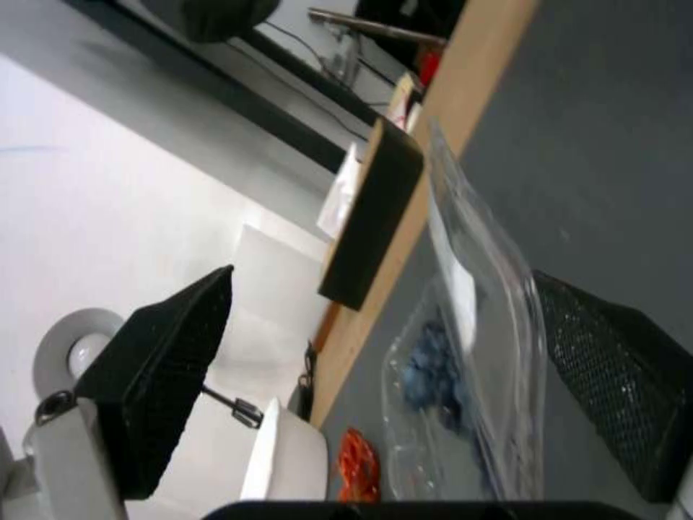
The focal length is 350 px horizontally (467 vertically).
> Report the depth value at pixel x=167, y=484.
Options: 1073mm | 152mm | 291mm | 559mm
1073mm
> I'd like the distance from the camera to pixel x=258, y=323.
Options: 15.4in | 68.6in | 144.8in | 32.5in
32.5in
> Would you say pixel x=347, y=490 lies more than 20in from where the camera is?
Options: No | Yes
No
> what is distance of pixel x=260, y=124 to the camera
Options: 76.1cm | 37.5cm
76.1cm
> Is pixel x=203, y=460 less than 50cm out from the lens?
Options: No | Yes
No
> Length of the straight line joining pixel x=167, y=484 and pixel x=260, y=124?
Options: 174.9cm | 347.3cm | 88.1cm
88.1cm
